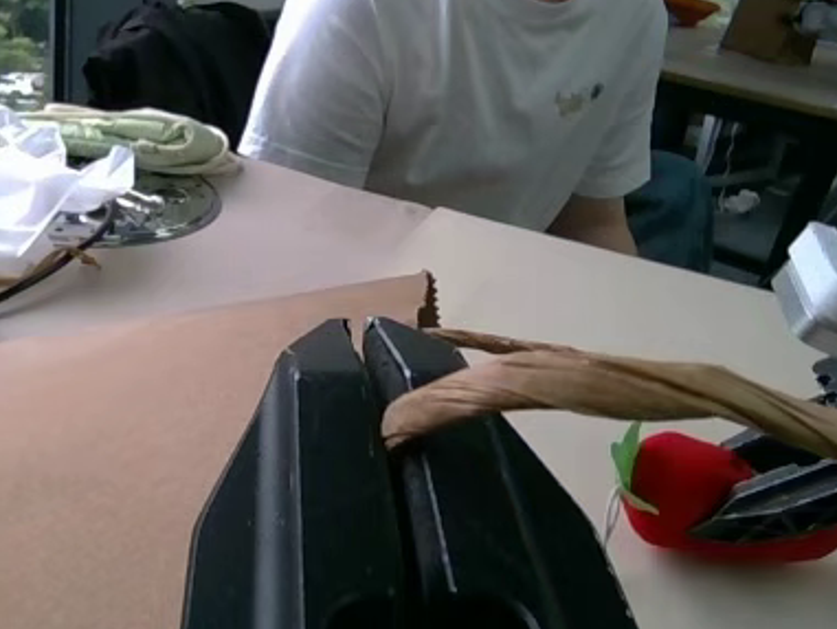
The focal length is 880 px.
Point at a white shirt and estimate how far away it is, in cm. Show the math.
Pixel: (425, 82)
Endpoints: (288, 1), (650, 110)
Apparent span = √((650 − 288)² + (110 − 1)²) = 378 px
Actual span ≈ 39.0 cm
Depth = focal length × actual span / apparent span = 880 × 39.0 / 378 = 90.8 cm
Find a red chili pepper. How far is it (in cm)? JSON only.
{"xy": [677, 478], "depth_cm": 33.6}
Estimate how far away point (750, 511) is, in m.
0.323
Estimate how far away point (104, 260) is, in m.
0.548
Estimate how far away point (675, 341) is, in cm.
55.1
